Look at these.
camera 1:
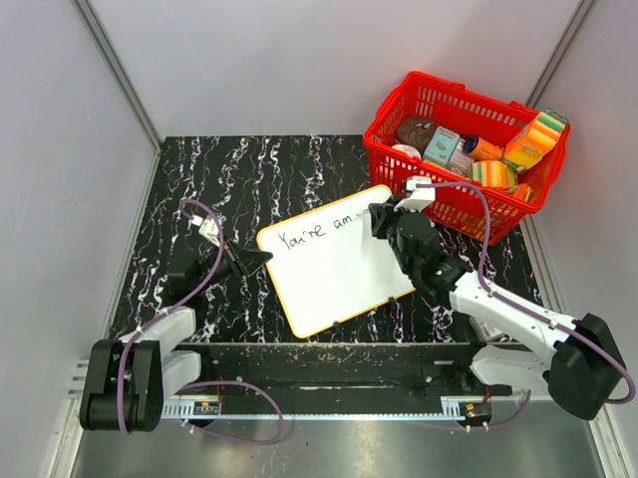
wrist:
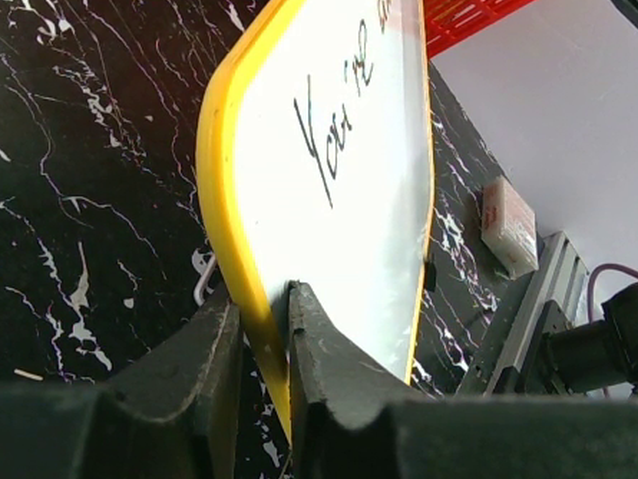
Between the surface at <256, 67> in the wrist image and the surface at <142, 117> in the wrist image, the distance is 23.4 centimeters.
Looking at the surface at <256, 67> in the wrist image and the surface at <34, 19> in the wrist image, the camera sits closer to the surface at <256, 67> in the wrist image.
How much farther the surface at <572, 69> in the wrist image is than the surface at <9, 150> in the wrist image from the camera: 49.9 centimeters.
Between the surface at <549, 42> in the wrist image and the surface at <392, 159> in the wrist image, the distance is 57.9 centimeters.
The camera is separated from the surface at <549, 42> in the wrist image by 75.6 centimeters.
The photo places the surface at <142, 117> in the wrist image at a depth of 33.2 centimeters.
